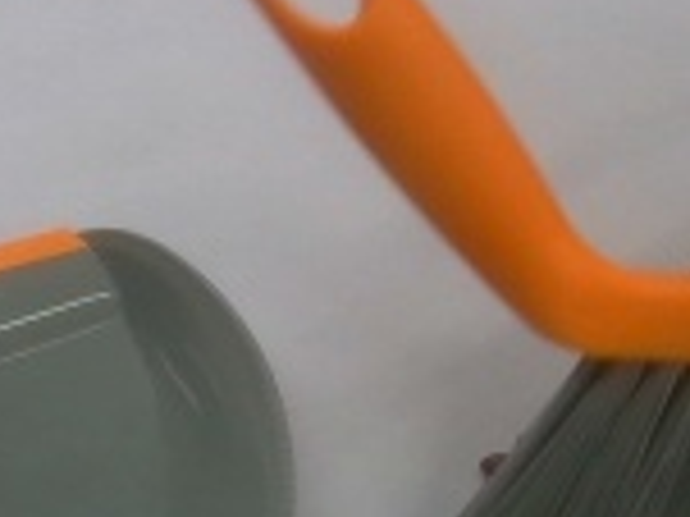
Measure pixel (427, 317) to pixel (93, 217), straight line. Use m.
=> I get 0.099 m.
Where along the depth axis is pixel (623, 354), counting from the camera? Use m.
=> The camera is 0.202 m from pixel (623, 354).
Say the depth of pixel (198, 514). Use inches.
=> Its depth is about 8.1 in.
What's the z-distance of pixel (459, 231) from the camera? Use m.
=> Somewhere near 0.194 m.
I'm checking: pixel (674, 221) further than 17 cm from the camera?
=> yep
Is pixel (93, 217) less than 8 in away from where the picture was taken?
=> nope
